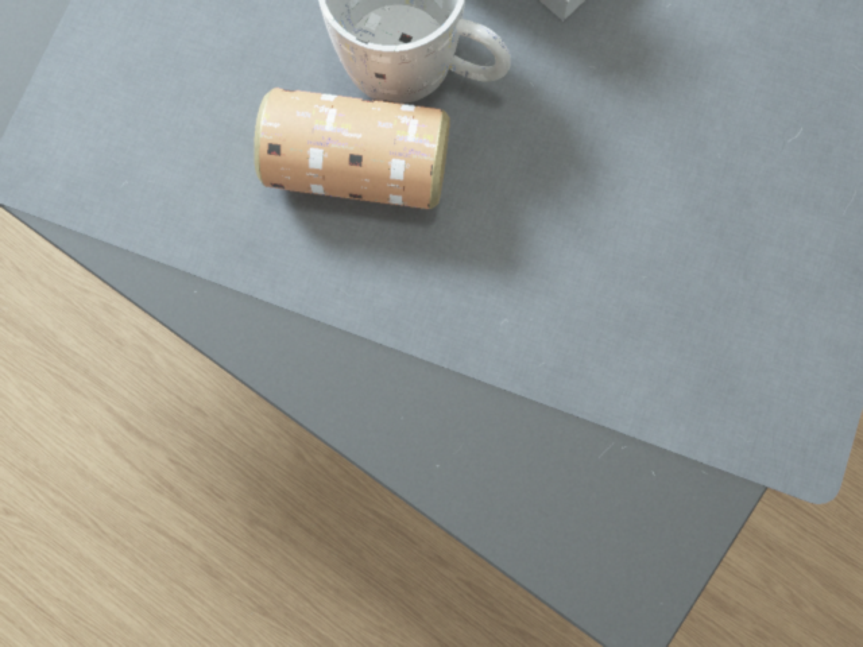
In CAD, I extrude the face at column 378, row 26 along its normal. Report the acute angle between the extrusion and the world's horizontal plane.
Approx. 90 degrees

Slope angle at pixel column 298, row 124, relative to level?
Approx. 3 degrees

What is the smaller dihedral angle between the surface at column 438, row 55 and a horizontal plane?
Approx. 86 degrees

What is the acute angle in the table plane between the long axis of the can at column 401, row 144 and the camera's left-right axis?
Approx. 8 degrees

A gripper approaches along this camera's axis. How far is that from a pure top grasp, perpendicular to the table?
Approx. 12 degrees

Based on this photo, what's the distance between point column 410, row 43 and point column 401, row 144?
Approx. 6 cm

